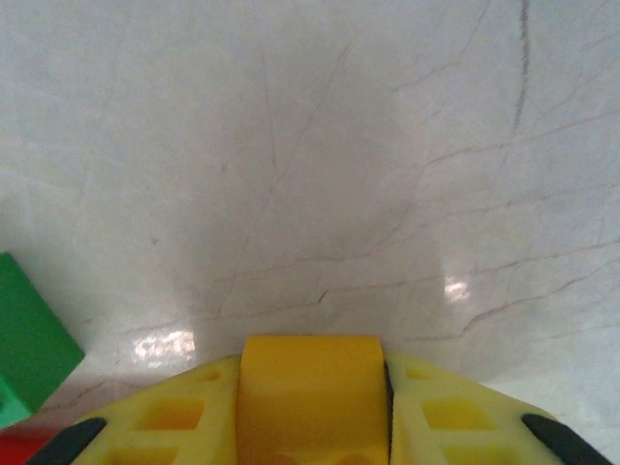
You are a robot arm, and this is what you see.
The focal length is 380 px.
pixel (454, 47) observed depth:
70 mm
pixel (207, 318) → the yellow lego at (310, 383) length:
29 mm
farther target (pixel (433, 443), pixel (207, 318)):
pixel (207, 318)
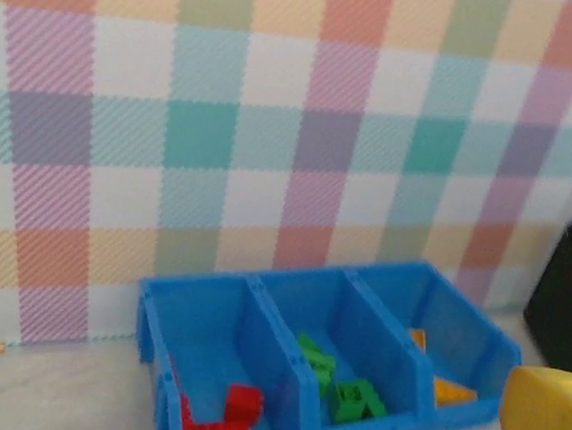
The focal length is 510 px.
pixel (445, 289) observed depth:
795 mm
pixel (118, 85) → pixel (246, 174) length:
202 mm
